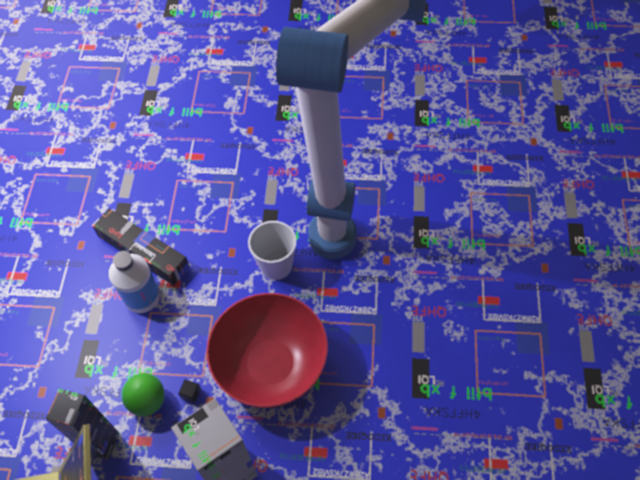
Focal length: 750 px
Between the box seen at 79,414 and the cube seen at 189,391, the greater distance from the camera belongs to the cube.
The estimated depth of the bowl seen at 266,350 from the camera is 1.25 meters.
For the surface at 104,455 versus the surface at 299,187, closer to the camera is the surface at 104,455.
The ball seen at 142,394 lies at roughly 1.15 meters from the camera.
